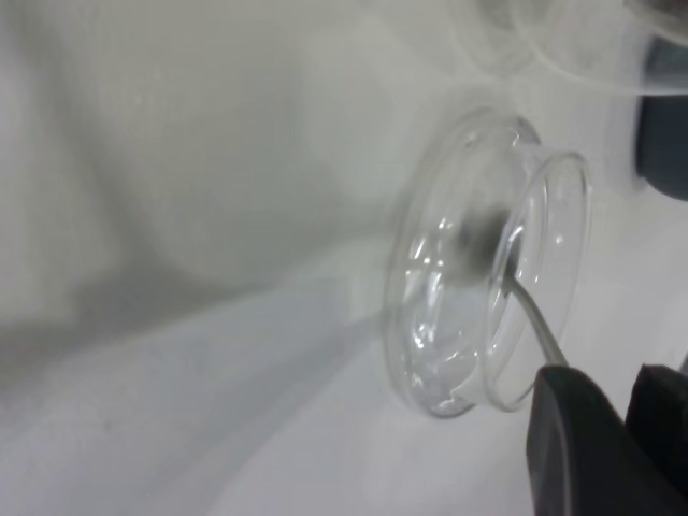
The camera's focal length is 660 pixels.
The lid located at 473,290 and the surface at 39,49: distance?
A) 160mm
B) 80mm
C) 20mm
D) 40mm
A) 160mm
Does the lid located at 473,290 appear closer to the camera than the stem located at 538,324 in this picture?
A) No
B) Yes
B) Yes
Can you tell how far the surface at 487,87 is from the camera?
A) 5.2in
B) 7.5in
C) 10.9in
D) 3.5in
B) 7.5in
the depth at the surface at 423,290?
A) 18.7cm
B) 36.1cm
A) 18.7cm
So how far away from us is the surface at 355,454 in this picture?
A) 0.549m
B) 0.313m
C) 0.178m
C) 0.178m
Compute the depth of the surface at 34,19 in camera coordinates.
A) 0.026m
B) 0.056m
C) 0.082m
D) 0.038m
C) 0.082m
